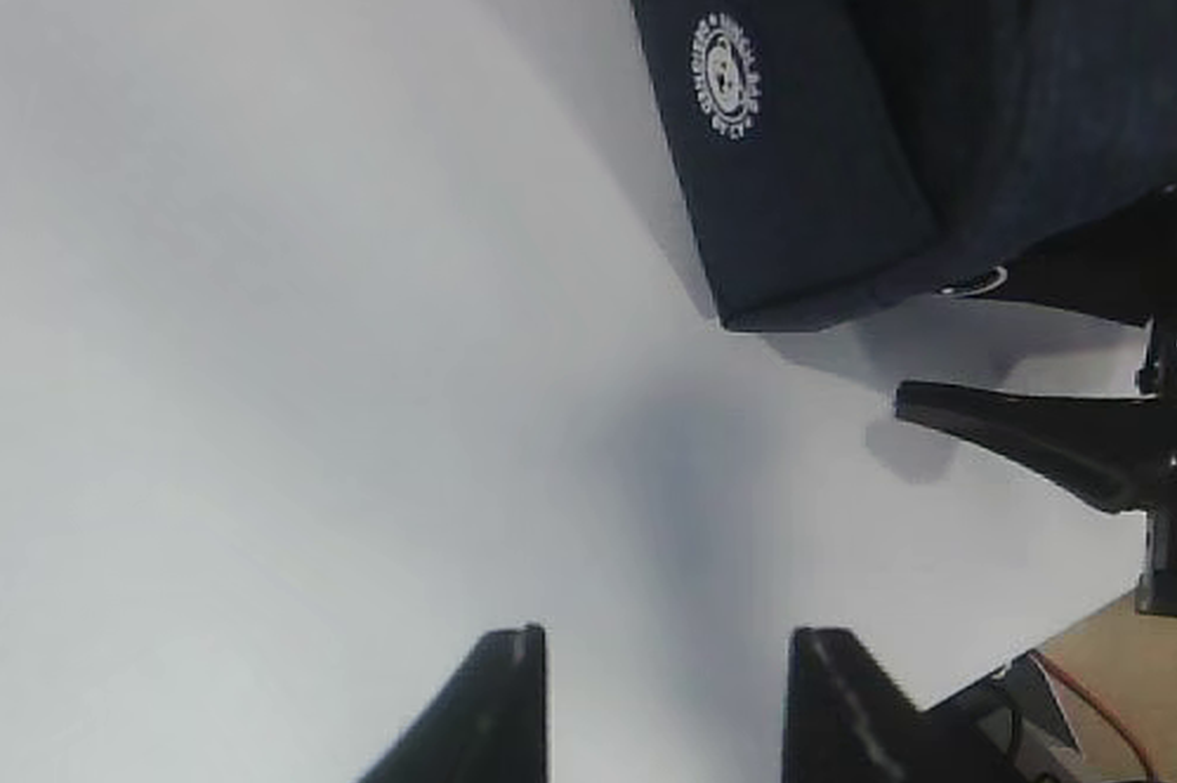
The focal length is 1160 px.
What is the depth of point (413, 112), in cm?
36.6
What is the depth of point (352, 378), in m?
0.358
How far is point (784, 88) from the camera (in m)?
0.300
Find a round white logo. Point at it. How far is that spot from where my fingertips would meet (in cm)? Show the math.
Where the fingertips would meet: at (675, 750), depth ~ 12.0 cm
Round white logo: at (725, 74), depth ~ 32.6 cm
Ahead = object depth - fingertip depth = 32.6 - 12.0 = 20.6 cm
Right of the fingertips ~ 1.9 cm
Down from the fingertips ~ -12.9 cm
Straight-line distance = sqrt(ahead**2 + right**2 + down**2) = sqrt(20.6**2 + 1.9**2 + (-12.9)**2) = 24.4 cm
